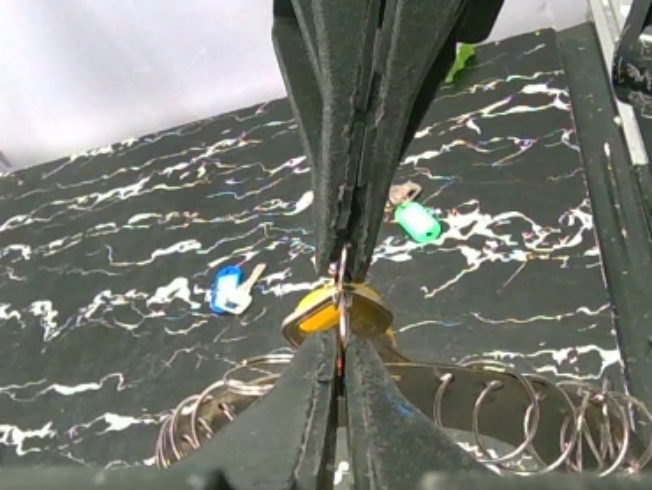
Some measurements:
Question: How far is the surface at (379,452) from where the picture was taken? (in cm) Round it. Tell me briefly.
Answer: Close to 8 cm.

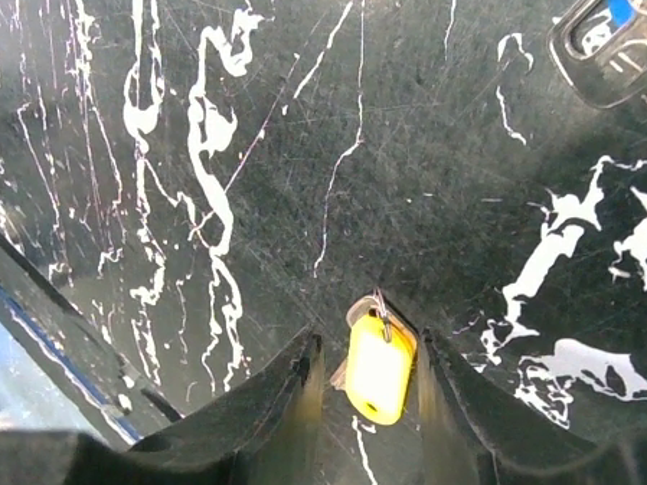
Question: How far is the surface at (333,58) from where the picture was taken? (in cm) Round it. Tell me briefly.
Answer: Close to 15 cm.

